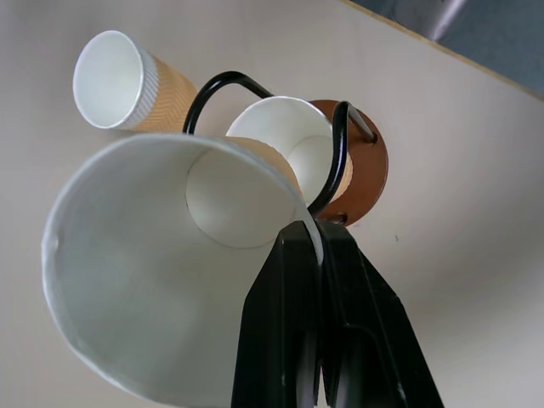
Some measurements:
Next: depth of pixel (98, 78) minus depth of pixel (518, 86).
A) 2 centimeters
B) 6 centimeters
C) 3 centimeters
C
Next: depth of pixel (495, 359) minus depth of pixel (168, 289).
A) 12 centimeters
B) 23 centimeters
A
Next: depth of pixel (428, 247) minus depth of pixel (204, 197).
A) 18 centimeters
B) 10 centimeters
B
